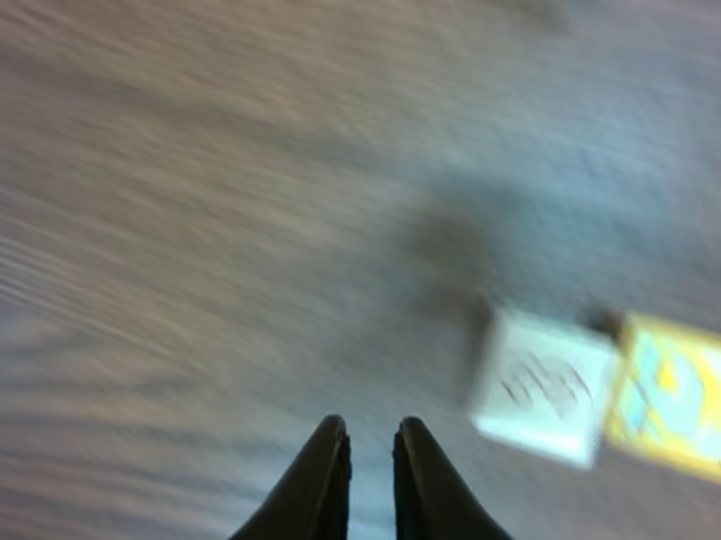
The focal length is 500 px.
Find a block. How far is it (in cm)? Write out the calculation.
Position in the image: (546, 377)
Endpoints: (481, 369), (606, 406)
Size in pixels = √((606 − 481)² + (406 − 369)²) = 130 px
Actual size ≈ 3.1 cm
Distance from the camera = focal length × actual size ÷ size in pixels = 500 × 3.1 ÷ 130 = 11.9 cm
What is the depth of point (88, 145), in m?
0.178
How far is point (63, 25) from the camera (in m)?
0.179
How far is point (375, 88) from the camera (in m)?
0.159
